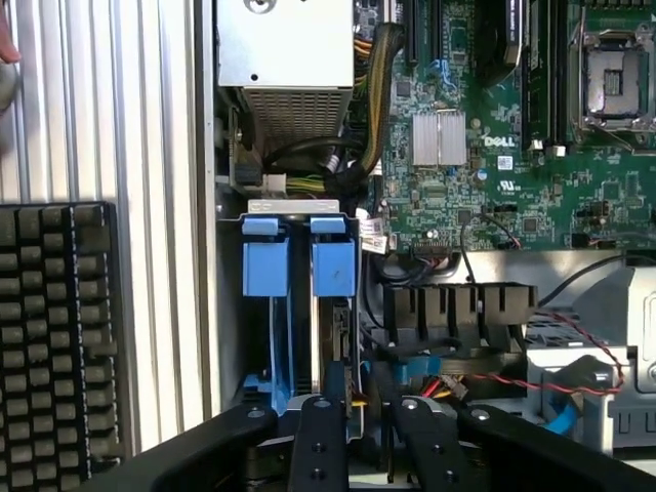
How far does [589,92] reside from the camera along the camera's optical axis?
34.3 centimetres

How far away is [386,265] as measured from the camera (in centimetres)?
34.8

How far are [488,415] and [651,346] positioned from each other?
251 millimetres

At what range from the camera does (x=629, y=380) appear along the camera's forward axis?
27.2cm

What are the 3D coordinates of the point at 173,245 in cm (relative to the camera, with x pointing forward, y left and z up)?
(35.5, 13.5, 0.5)

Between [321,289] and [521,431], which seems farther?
[321,289]

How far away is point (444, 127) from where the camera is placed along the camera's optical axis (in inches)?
12.96

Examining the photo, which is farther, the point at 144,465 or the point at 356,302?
the point at 356,302

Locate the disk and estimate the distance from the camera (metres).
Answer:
(333, 308), 0.207 metres

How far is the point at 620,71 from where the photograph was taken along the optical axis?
34.5 cm

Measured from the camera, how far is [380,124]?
25.8cm

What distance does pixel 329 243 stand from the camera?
0.669ft

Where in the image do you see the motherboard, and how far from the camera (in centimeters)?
[501, 142], 34.3 centimeters

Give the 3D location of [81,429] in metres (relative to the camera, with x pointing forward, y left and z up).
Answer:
(0.320, 0.197, -0.144)

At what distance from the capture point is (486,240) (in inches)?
13.63

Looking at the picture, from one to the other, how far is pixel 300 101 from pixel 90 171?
0.237m

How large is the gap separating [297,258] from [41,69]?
30.3 centimetres

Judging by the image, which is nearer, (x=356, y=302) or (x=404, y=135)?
(x=356, y=302)

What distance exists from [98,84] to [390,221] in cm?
27.7
